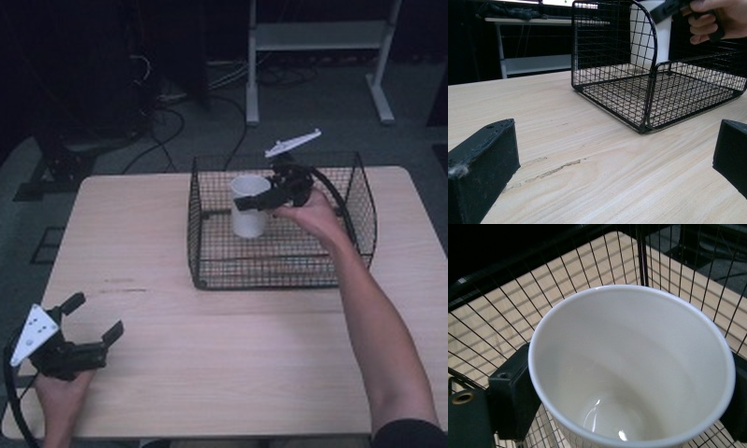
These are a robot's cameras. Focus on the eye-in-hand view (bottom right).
Find out if the white cup @ x=632, y=364 is farther than 6.5 centimetres from the camera
True or false?
true
Find out if the spot at x=566, y=384 is farther than 5 centimetres from the camera
True or false?
true
Find out if the spot at x=539, y=427 is farther than 46 centimetres from the camera
True or false?
false
Find out if the spot at x=632, y=423 is farther than 5.5 centimetres from the camera
True or false?
true
